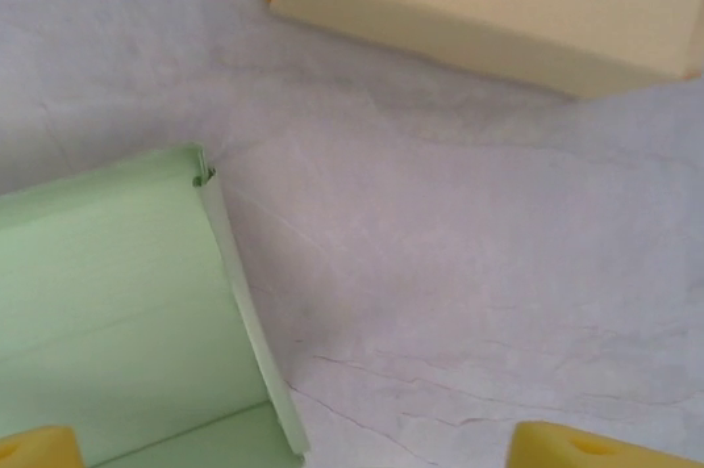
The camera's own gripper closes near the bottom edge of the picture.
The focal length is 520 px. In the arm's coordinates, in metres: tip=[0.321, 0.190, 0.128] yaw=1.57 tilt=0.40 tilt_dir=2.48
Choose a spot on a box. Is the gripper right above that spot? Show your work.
Box: pixel (587, 17)
Where the gripper would land: (217, 306)
Gap right in the image ≈ 0.119 m
Gap up in the image ≈ 0.100 m
Image right, in the arm's axes = (cos(yaw), sin(yaw)) = (cos(1.57), sin(1.57)) = (0.001, 1.000)
Image up, in the arm's axes = (-sin(yaw), cos(yaw)) = (-1.000, 0.001)
Move = gap right × image right + gap up × image up = 0.119 × (0.001, 1.000) + 0.100 × (-1.000, 0.001) = (-0.100, 0.119) m
Target = tip + move = (0.321, 0.190) + (-0.100, 0.119) = (0.221, 0.309) m
Length of the move = √((-0.100)² + 0.119²) = 0.155 m
Lined up (within 0.02 m)? 0.155 ≥ 0.02, so no
